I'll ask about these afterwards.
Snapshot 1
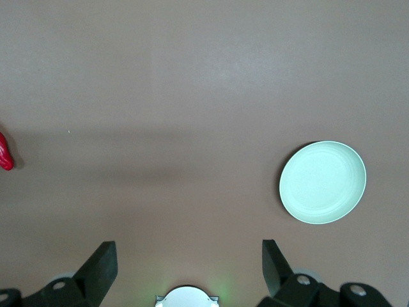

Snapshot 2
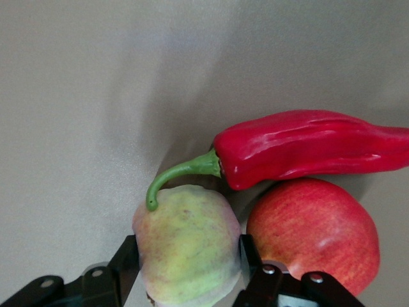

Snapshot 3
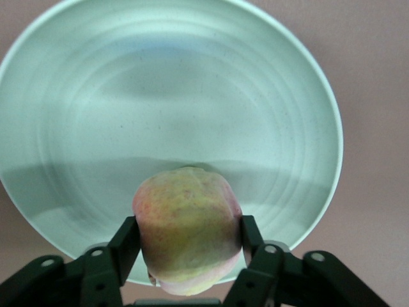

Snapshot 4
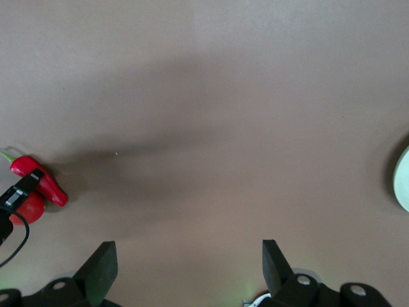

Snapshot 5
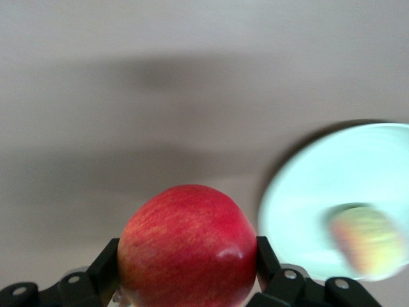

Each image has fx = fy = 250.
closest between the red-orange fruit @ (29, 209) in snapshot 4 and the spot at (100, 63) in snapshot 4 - the spot at (100, 63) in snapshot 4
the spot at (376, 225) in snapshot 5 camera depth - 26.9 cm
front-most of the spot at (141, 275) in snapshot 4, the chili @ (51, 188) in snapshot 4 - the chili @ (51, 188) in snapshot 4
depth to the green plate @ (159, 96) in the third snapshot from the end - 15.6 cm
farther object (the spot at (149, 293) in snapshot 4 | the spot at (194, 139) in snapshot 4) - the spot at (149, 293) in snapshot 4
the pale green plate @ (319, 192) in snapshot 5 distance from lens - 30.1 cm
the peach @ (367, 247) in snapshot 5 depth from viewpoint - 26.5 cm
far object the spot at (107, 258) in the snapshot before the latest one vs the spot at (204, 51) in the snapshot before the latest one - the spot at (204, 51) in the snapshot before the latest one
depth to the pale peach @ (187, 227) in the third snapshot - 12.7 cm
